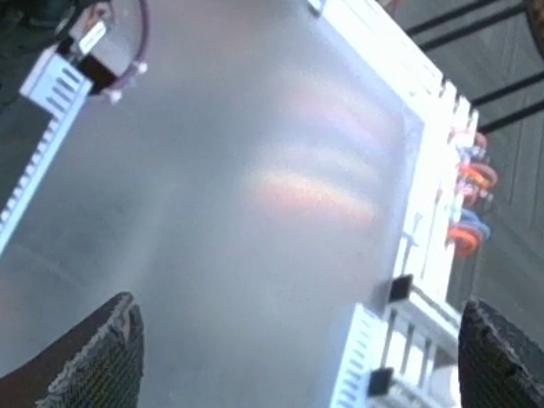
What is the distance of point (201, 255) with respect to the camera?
759 mm

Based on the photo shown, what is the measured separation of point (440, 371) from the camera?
0.938 metres

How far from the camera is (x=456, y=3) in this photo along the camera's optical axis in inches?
115.98

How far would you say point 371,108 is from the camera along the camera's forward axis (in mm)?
991

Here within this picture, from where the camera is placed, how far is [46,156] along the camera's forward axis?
2.223 ft

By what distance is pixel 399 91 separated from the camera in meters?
1.041

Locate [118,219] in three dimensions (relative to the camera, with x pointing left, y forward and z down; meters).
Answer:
(0.119, 0.709, 0.011)

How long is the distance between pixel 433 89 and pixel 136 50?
452mm

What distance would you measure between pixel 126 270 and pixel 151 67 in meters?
0.186

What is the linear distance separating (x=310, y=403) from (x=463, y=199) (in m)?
0.373

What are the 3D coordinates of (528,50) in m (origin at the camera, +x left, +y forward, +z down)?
(-0.907, 3.134, -0.544)

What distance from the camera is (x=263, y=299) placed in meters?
0.795

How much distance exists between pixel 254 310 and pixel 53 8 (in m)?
0.301

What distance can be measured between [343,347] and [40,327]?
1.044 feet

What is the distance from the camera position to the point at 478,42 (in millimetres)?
2883

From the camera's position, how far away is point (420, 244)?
3.200 ft

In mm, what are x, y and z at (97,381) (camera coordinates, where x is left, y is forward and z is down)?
(21, 113, 22)
